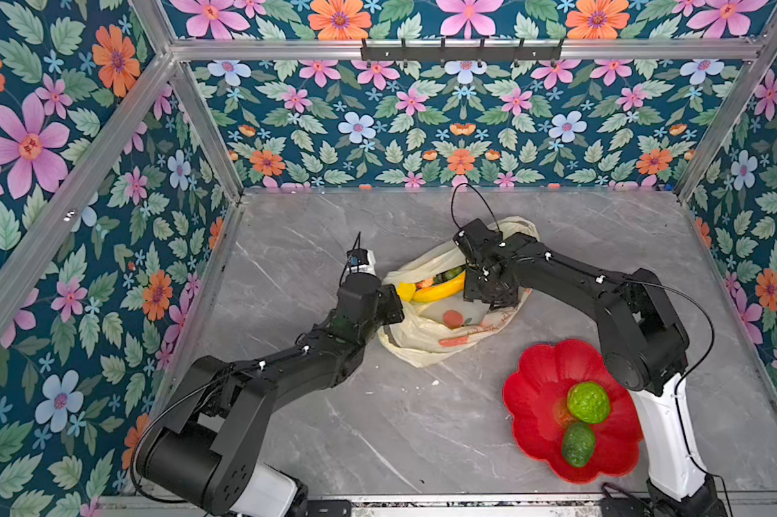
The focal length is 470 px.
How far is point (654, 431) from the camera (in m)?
0.622
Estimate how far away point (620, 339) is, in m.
0.557
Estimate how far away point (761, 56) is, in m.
0.948
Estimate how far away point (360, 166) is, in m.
1.217
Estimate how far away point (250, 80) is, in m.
1.018
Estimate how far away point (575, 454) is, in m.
0.780
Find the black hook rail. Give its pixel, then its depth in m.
(523, 51), 0.936 m
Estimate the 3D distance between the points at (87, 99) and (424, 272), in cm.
64.3
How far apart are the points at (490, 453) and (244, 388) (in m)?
0.517
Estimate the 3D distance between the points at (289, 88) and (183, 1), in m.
0.244
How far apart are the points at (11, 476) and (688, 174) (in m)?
1.433
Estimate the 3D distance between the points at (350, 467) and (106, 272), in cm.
54.2
